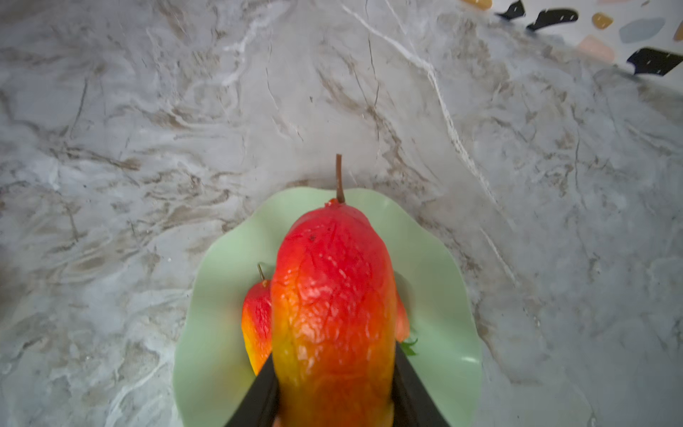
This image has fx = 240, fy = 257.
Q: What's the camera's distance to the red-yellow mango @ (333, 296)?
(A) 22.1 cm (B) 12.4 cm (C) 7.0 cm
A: C
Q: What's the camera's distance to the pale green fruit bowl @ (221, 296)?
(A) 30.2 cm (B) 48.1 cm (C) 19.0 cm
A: C
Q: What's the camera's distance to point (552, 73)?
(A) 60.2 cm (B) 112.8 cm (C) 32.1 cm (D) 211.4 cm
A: C
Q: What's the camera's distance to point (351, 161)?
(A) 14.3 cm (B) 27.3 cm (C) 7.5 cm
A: B
